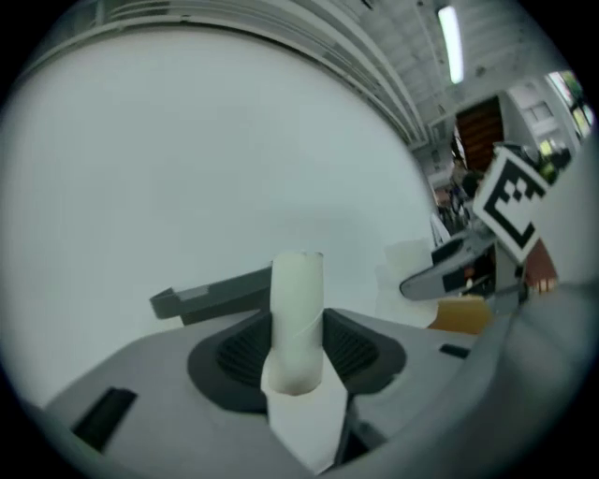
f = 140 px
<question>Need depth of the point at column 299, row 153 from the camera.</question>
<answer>Roughly 34.6 centimetres</answer>
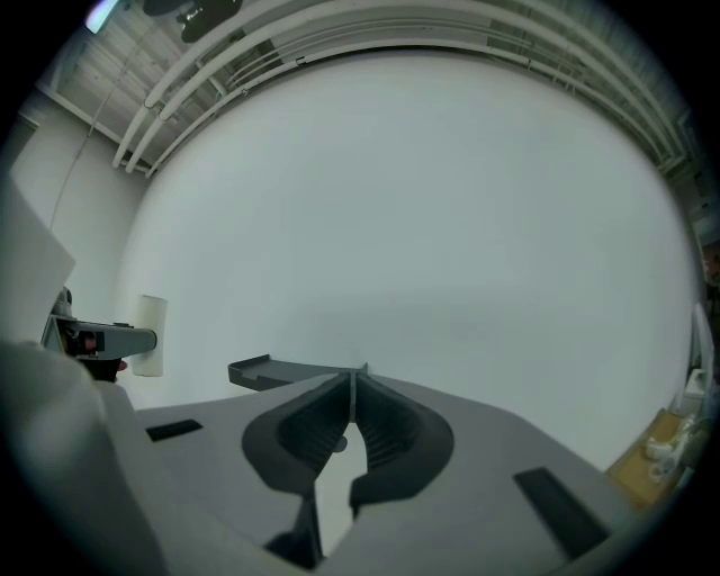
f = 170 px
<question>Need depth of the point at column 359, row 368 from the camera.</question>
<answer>Roughly 23.1 centimetres</answer>
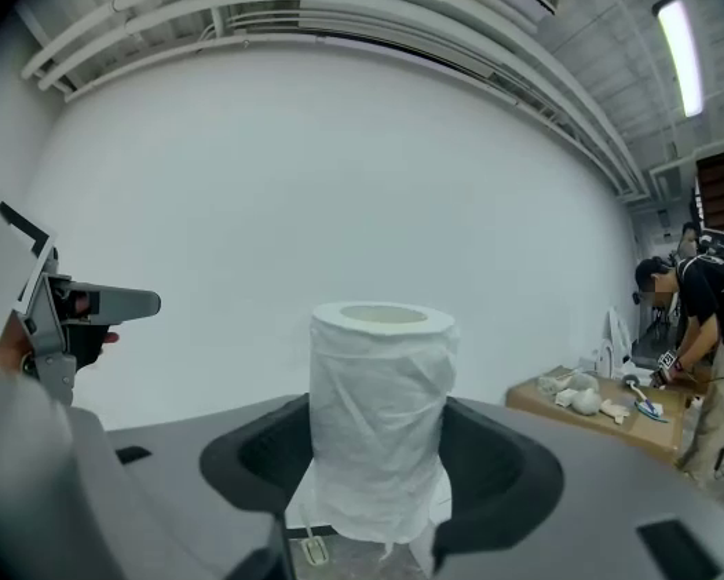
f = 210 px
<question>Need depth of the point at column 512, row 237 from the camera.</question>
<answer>Roughly 91.5 centimetres</answer>
